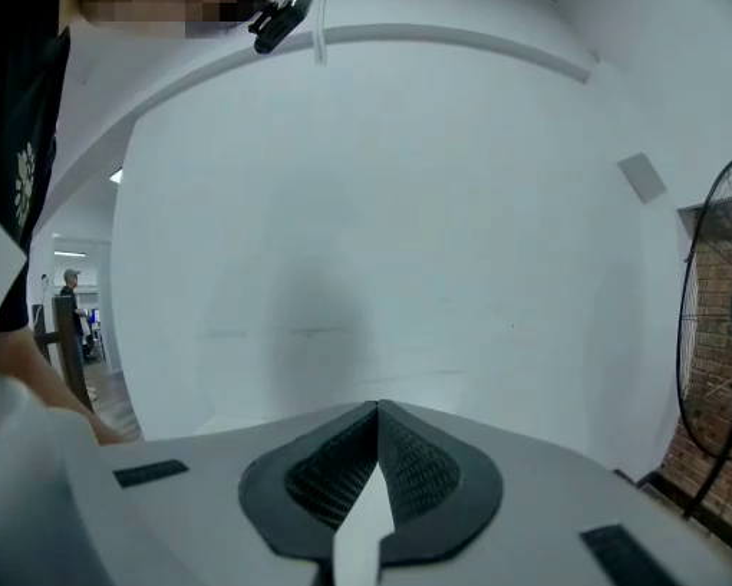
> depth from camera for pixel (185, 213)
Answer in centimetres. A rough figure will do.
61 centimetres
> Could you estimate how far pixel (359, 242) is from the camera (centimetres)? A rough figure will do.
58 centimetres
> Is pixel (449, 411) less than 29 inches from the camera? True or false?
true
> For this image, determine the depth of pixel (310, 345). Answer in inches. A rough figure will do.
23 inches
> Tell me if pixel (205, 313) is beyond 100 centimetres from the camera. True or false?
false
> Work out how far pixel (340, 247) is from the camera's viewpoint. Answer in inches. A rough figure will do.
23 inches
